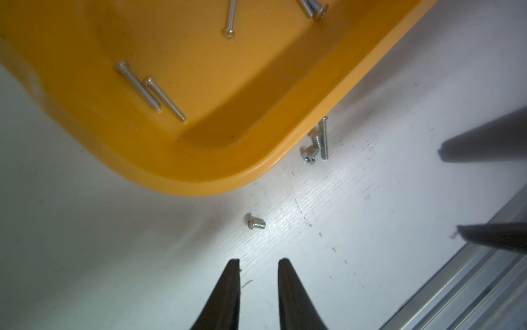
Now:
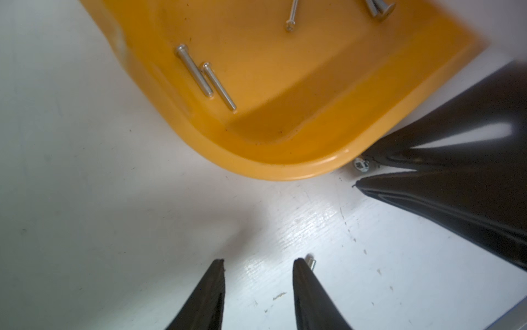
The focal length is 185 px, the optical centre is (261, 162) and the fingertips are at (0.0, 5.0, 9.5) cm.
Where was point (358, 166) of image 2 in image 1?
[307, 160]
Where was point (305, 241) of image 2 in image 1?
[266, 233]
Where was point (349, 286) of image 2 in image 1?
[308, 265]
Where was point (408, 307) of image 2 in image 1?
[361, 275]
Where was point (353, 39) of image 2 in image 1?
[294, 38]
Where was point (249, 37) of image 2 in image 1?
[190, 47]
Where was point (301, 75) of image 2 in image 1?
[247, 78]
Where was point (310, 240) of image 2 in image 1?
[270, 231]
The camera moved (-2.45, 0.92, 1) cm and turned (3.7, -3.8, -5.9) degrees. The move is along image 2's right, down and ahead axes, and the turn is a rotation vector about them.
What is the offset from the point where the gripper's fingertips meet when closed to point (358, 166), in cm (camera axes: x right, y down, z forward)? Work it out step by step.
In image 1: (307, 160)
Lens distortion: small
Corrected for the turn = (307, 160) rotated by (-3.7, 3.8, 5.9) degrees = (320, 178)
Disparity in x = 320 - 358 = -38 px
Pixels from centre = 320 - 261 = 59 px
Depth = (focal length · move right - pixels from centre · move ahead) / disparity = (185 · (-2.45) - 59 · 1) / (-38) = (-453.25 - 59) / (-38) = -512.25 / (-38) = 13.5 cm
Right of the camera = (x - centre x) · depth / focal length = (358 - 261) · 13.5 / 185 = 7.1 cm
Down from the camera = (y - centre y) · depth / focal length = (166 - 162) · 13.5 / 185 = 0.3 cm
Offset = (right, down, depth) - fingertips = (7.1, 0.3, 13.5) - (0.0, 5.0, 9.5) = (7.1, -4.7, 4.0) cm
Between the fingers? no
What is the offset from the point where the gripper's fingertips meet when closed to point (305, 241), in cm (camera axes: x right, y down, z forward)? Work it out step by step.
In image 1: (266, 233)
Lens distortion: small
Corrected for the turn = (266, 233) rotated by (-3.7, 3.8, 5.9) degrees = (270, 248)
Disparity in x = 270 - 305 = -35 px
Pixels from centre = 270 - 261 = 9 px
Depth = (focal length · move right - pixels from centre · move ahead) / disparity = (185 · (-2.45) - 9 · 1) / (-35) = (-453.25 - 9) / (-35) = -462.25 / (-35) = 13.2 cm
Right of the camera ≈ 3.2 cm
Down from the camera ≈ 5.3 cm
Offset = (right, down, depth) - fingertips = (3.2, 5.3, 13.2) - (0.0, 5.0, 9.5) = (3.2, 0.3, 3.7) cm
Between the fingers? no
